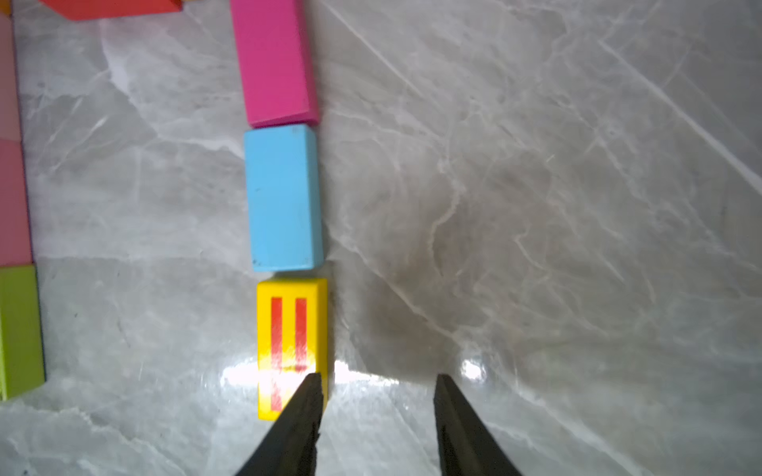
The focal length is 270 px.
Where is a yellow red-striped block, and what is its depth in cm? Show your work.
Pixel: (289, 342)
Edge pixels: (257, 349), (328, 349)
Apparent size = 328 - 257 = 71 px
True size ≈ 3.1 cm
Depth = focal length * true size / apparent size = 270 * 3.1 / 71 = 11.8 cm
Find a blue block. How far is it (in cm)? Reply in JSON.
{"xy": [284, 197], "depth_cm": 11.6}
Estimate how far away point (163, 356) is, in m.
0.138
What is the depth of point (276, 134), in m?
0.115
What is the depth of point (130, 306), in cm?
13.9
